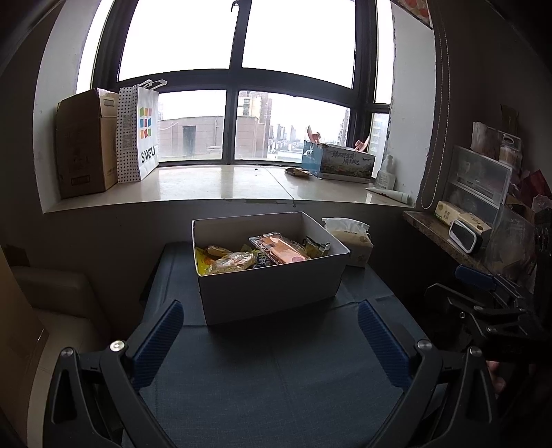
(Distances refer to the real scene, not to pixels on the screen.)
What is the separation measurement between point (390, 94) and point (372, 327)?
1245 mm

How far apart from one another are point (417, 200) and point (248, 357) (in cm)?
85.0

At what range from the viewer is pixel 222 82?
82.6cm

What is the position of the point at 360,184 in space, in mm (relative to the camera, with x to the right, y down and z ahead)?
(435, -269, 957)

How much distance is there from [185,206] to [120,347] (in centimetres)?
54.4

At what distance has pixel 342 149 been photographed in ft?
2.87

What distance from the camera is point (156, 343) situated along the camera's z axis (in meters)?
0.08

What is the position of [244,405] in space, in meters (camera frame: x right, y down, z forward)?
(-0.040, 0.240, 0.235)

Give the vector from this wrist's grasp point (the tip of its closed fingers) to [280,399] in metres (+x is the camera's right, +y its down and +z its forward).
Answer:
(0.012, 0.204, 0.119)

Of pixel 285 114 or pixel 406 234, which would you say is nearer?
pixel 406 234

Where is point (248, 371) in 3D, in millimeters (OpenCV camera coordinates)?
(-37, 211, 288)

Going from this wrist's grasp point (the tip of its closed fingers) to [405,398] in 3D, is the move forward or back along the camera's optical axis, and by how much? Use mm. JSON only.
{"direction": "back", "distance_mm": 88}

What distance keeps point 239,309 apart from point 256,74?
1.06 meters

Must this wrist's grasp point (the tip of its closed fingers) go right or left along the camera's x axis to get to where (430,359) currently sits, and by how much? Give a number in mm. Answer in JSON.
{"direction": "right", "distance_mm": 62}

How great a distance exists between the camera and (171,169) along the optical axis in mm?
896

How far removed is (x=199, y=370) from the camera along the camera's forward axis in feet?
0.90

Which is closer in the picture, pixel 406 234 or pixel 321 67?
pixel 406 234

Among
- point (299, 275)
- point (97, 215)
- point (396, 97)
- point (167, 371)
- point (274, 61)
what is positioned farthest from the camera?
point (274, 61)

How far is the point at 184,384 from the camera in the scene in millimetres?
248

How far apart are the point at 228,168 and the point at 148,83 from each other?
1.918 ft

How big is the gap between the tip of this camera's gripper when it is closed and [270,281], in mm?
230

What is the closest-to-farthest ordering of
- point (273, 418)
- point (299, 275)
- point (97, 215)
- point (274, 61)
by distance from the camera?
point (273, 418) < point (299, 275) < point (97, 215) < point (274, 61)

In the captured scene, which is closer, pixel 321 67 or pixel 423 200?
pixel 423 200

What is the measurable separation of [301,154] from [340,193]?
1.683ft

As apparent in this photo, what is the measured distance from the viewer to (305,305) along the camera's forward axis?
429 millimetres

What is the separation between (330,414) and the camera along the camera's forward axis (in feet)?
0.74

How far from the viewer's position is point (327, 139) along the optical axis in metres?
1.12
